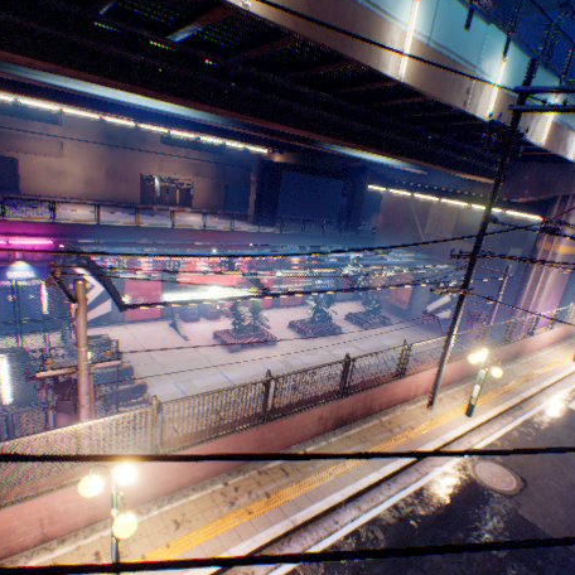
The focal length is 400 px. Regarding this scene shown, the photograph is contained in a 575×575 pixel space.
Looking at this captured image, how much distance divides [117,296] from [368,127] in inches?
464

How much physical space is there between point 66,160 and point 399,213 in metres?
34.3

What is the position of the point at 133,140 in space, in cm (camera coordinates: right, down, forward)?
(-1654, -1569, 4734)

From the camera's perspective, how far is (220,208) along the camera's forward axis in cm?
5568

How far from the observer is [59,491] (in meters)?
6.71

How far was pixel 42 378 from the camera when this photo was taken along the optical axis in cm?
1145

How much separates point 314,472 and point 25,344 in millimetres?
23526

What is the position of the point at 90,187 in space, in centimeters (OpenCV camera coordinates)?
(-2074, -1036, 4619)

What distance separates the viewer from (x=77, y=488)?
6859 millimetres

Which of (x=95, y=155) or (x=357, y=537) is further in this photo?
(x=95, y=155)

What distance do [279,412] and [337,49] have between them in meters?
8.74

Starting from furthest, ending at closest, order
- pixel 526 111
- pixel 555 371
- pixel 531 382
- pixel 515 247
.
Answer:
1. pixel 515 247
2. pixel 555 371
3. pixel 531 382
4. pixel 526 111

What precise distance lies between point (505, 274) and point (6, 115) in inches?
1791

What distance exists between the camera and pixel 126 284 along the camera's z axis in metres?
29.9

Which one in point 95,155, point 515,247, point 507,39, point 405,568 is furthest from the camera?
point 95,155

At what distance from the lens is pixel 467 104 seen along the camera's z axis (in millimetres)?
13716

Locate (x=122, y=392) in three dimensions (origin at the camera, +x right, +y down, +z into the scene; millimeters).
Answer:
(-8138, 5378, 20554)

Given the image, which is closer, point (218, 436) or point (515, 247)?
point (218, 436)

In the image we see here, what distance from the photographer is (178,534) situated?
7218 millimetres

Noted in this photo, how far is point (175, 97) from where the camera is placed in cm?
1172

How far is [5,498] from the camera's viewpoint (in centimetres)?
646

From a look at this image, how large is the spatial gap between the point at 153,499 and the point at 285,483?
275 cm

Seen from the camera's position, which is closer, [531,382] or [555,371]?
[531,382]
